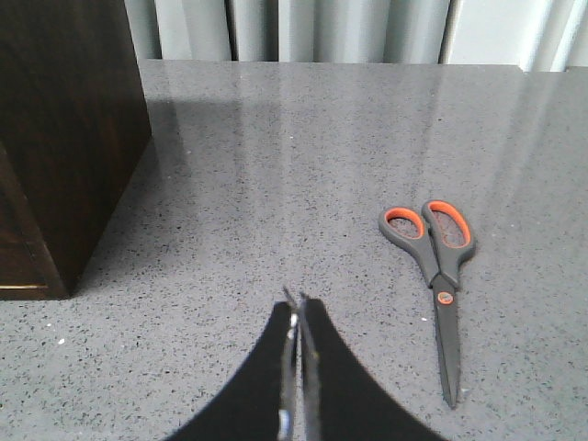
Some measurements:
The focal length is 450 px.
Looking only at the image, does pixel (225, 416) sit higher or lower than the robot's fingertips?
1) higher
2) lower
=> 2
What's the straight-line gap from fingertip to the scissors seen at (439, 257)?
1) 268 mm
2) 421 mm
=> 1
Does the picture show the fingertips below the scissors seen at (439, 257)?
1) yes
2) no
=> 1
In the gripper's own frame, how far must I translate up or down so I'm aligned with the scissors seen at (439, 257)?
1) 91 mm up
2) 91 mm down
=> 2
